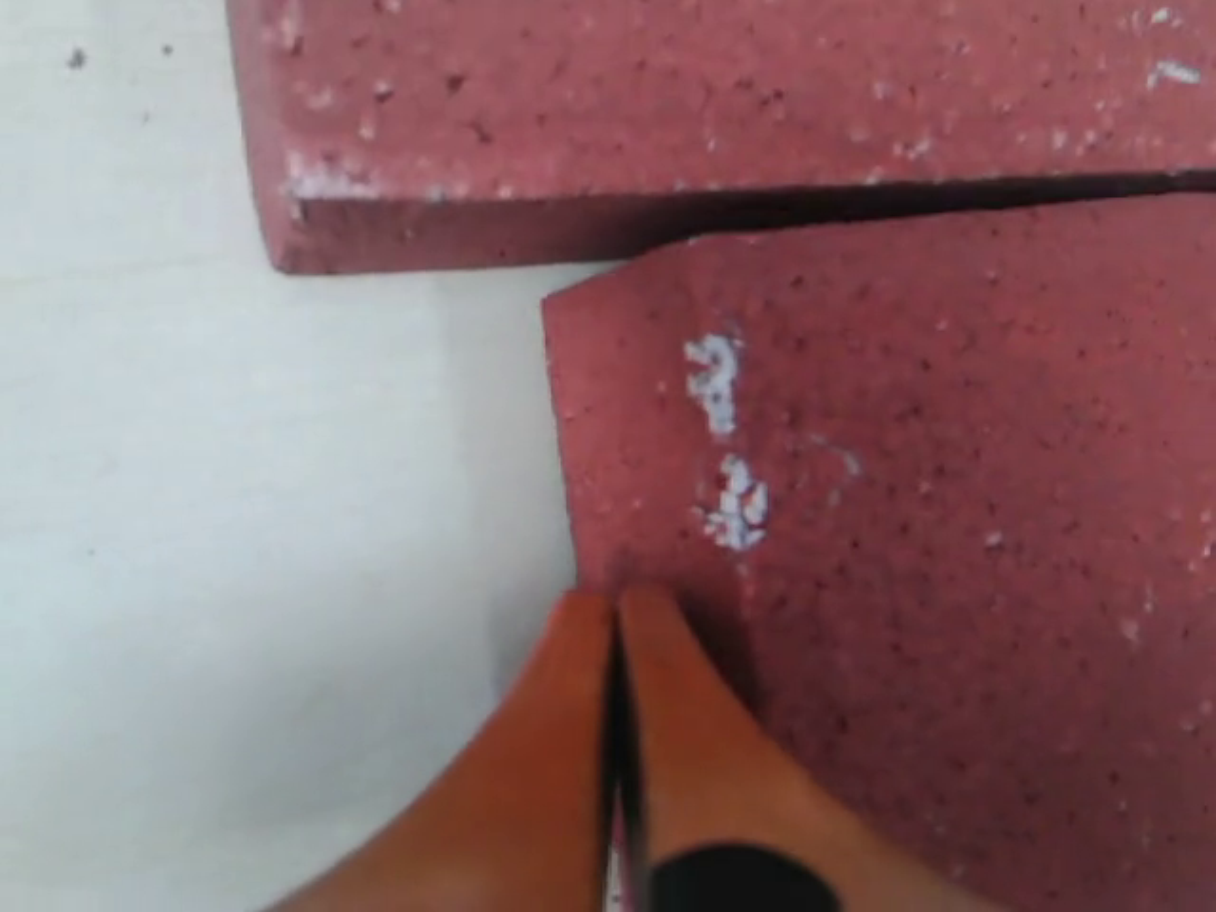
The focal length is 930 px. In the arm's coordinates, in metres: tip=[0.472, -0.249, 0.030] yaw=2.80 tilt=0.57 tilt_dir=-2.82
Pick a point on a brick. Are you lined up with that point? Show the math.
Brick: pixel (922, 504)
Spot straight below the gripper: (514, 606)
Gap right in the image ≈ 0.032 m
Gap up in the image ≈ 0.021 m
Image right, in the arm's axes = (cos(yaw), sin(yaw)) = (cos(2.80), sin(2.80)) = (-0.942, 0.335)
Image up, in the arm's axes = (-sin(yaw), cos(yaw)) = (-0.335, -0.942)
Move = gap right * image right + gap up * image up = 0.032 * (-0.942, 0.335) + 0.021 * (-0.335, -0.942) = (-0.037, -0.009) m
New position = tip + move = (0.472, -0.249) + (-0.037, -0.009) = (0.435, -0.258) m
Length of the move = sqrt((-0.037)^2 + (-0.009)^2) = 0.038 m
Lined up (within 0.02 m)? 0.038 >= 0.02, so no
